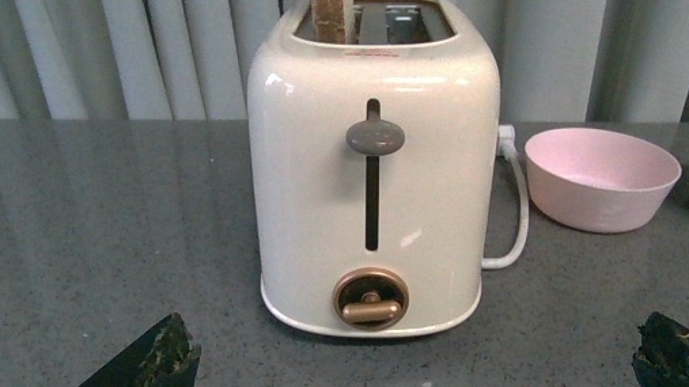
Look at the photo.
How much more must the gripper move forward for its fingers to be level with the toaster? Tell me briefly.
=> 126 mm more.
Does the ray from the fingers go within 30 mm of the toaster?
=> yes
